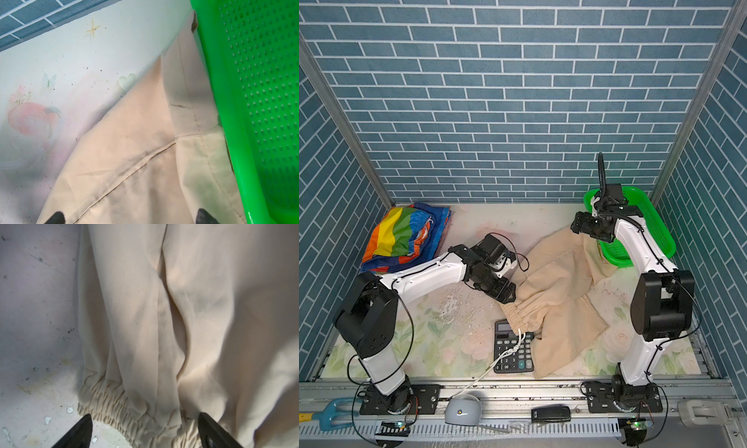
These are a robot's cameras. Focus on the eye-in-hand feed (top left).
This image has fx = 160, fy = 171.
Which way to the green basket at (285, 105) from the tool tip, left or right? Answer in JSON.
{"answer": "right"}
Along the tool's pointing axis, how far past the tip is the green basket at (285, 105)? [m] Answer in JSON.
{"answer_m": 0.127}
